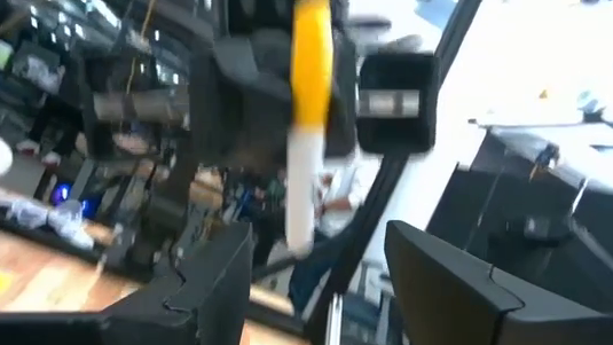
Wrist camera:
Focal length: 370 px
Find which of the point at (397, 269) and the point at (14, 119) lies farther from the camera.
Answer:
the point at (14, 119)
Are the camera and the point at (430, 123) separated by more than 32 cm? True or false?
Answer:
false
what is distance of the point at (482, 156) to the camera
(in centimetres)
Answer:
376 cm
What is the depth value of the point at (479, 122) in centimetres?
Answer:
345 cm
